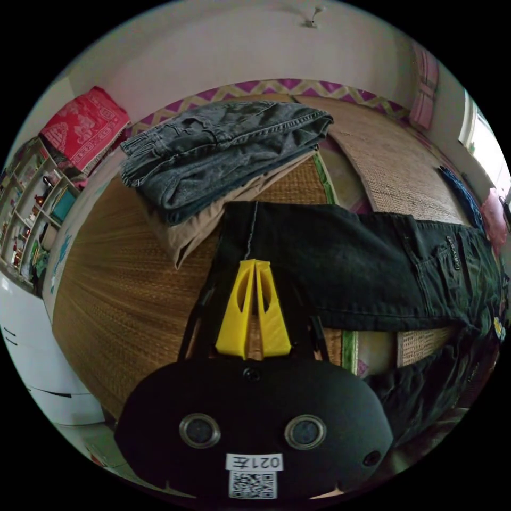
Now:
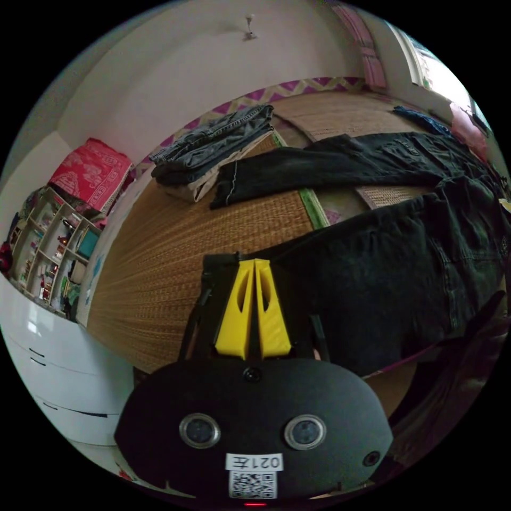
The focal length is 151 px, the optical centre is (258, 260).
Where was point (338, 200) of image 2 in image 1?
[376, 345]
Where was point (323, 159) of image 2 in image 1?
[386, 269]
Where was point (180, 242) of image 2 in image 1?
[153, 333]
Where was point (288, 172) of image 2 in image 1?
[339, 285]
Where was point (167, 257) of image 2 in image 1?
[137, 344]
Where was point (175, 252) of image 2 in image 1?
[148, 346]
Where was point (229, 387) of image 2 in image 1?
on the gripper
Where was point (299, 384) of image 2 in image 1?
on the gripper
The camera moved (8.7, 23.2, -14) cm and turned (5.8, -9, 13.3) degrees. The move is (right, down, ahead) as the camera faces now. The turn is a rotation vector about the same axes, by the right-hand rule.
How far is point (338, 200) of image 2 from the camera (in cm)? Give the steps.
Same point in image 1: (376, 345)
Lens distortion: too large to triangulate
Depth ≈ 27.6 cm
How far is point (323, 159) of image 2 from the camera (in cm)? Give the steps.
Same point in image 1: (386, 269)
Lens distortion: too large to triangulate
Depth ≈ 30.9 cm
